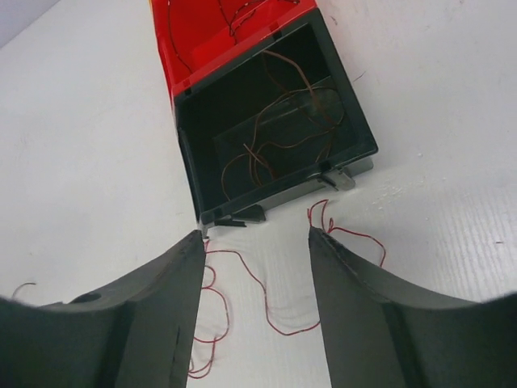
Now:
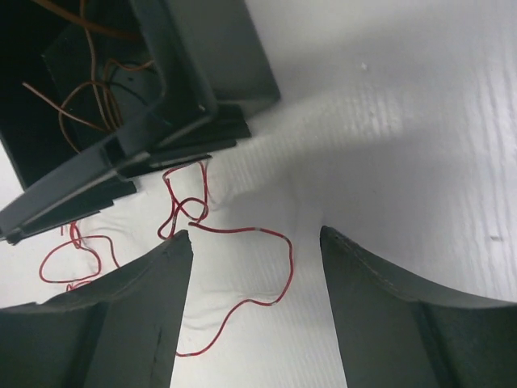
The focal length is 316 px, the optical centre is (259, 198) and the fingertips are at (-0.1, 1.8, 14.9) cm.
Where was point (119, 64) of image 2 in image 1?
[276, 144]
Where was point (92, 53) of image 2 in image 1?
[254, 134]
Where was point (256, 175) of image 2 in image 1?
[347, 209]
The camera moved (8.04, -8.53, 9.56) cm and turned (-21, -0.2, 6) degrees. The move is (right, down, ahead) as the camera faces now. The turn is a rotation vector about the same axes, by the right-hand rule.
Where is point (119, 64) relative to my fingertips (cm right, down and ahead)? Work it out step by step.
Match in image 1: (276, 144)
Lens distortion: small
Corrected for the turn = (276, 144) rotated by (21, 0.2, -6) degrees = (266, 9)
Parallax in x = 266 − 119 = 147 px
Pixels from centre = 266 − 259 = 7 px
Depth = (focal length × move right − pixels from centre × move ahead) ÷ parallax = (316 × 8.04 − 7 × 9.56) ÷ 147 = (2540.64 − 66.92) ÷ 147 = 2473.72 ÷ 147 = 16.8 cm
Right of the camera = (x − centre x) × depth ÷ focal length = (119 − 259) × 16.8 ÷ 316 = -7.4 cm
Down from the camera = (y − centre y) × depth ÷ focal length = (64 − 198) × 16.8 ÷ 316 = -7.1 cm
Offset = (right, down, depth) − fingertips = (-7.4, -7.1, 16.8) − (-0.1, 1.8, 14.9) = (-7.3, -8.9, 1.9) cm
Is that point where the fingertips would close? no
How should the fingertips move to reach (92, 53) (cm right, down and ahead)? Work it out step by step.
Match in image 1: (254, 134)
Lens distortion: small
Corrected for the turn = (254, 134) rotated by (21, 0.2, -6) degrees = (240, -2)
Parallax in x = 240 − 92 = 148 px
Pixels from centre = 240 − 259 = -19 px
Depth = (focal length × move right − pixels from centre × move ahead) ÷ parallax = (316 × 8.04 − (-19) × 9.56) ÷ 148 = (2540.64 − (-181.64)) ÷ 148 = 2722.28 ÷ 148 = 18.4 cm
Right of the camera = (x − centre x) × depth ÷ focal length = (92 − 259) × 18.4 ÷ 316 = -9.7 cm
Down from the camera = (y − centre y) × depth ÷ focal length = (53 − 198) × 18.4 ÷ 316 = -8.4 cm
Offset = (right, down, depth) − fingertips = (-9.7, -8.4, 18.4) − (-0.1, 1.8, 14.9) = (-9.6, -10.2, 3.5) cm
Is that point where the fingertips would close? no
